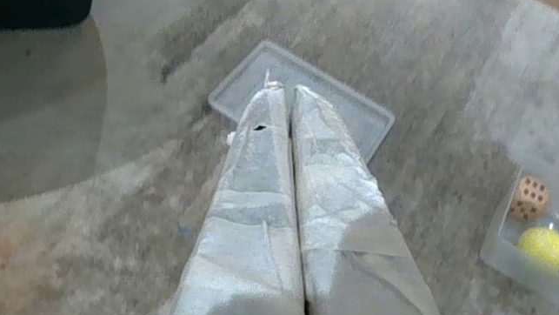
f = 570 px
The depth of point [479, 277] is 841 mm.
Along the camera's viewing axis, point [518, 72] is 1103 mm out.
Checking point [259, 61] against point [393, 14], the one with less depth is point [259, 61].
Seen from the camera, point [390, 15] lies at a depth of 1128 mm.
